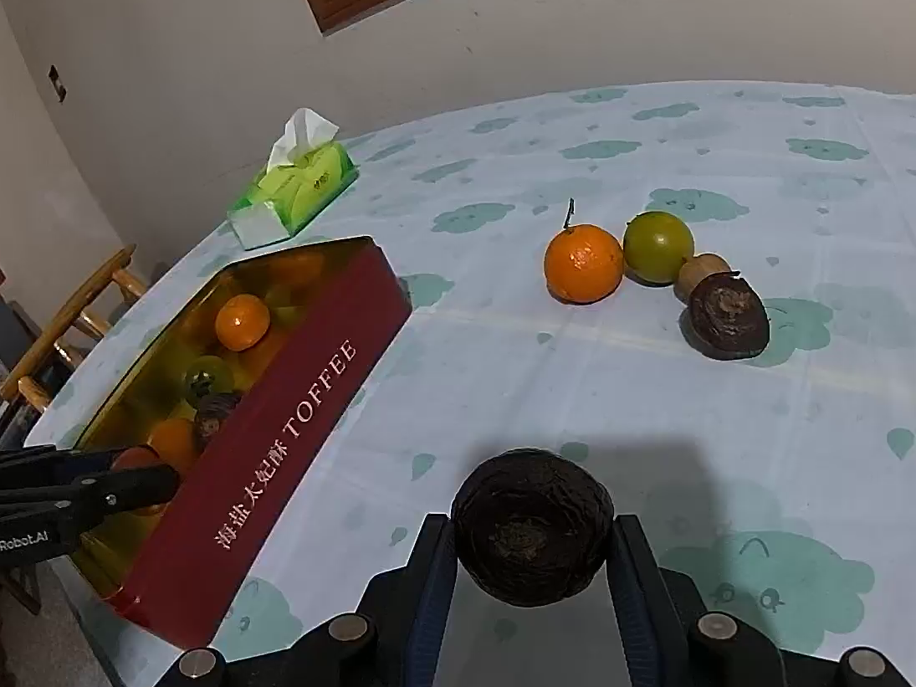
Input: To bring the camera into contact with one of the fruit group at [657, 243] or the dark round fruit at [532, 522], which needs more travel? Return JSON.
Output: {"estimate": "the fruit group"}
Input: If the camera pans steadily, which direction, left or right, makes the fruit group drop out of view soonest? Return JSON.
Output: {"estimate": "left"}
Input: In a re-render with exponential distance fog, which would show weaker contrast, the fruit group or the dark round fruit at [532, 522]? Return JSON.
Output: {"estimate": "the fruit group"}
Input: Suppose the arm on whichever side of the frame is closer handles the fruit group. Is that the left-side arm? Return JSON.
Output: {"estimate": "no"}
